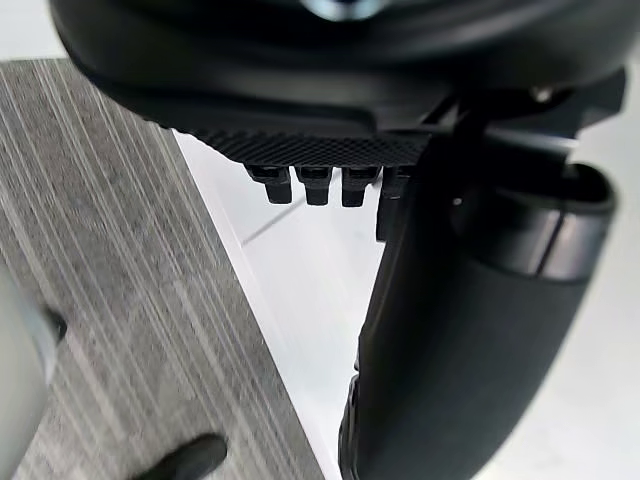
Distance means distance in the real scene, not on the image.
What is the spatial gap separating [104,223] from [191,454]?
42.8cm

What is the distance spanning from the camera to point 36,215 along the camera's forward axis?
0.47 m

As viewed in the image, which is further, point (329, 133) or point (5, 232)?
point (5, 232)

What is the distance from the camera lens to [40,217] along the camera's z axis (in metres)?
0.48

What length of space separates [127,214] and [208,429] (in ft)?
1.38

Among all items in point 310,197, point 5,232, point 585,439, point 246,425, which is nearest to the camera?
point 310,197

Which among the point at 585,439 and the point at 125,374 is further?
the point at 125,374

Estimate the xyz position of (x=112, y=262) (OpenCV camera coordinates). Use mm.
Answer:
(-386, 16, 515)

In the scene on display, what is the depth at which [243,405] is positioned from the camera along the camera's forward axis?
1.902 feet

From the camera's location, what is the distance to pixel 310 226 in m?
0.32

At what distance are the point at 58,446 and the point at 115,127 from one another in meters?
0.54

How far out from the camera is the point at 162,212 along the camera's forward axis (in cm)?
56.4

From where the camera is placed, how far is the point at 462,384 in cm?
4.5

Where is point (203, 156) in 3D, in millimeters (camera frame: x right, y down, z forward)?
(-225, -166, 510)

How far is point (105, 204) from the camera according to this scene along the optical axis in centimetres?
52.3

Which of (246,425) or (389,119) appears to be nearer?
(389,119)

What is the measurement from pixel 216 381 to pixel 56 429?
0.24 metres

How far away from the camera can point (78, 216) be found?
503mm

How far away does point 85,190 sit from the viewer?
0.51 m

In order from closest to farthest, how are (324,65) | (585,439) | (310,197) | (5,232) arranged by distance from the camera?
(324,65), (310,197), (585,439), (5,232)

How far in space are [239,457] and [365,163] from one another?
66.2 cm

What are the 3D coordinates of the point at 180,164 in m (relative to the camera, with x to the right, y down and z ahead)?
(-0.308, -0.177, 0.595)

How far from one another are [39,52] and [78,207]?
257 mm
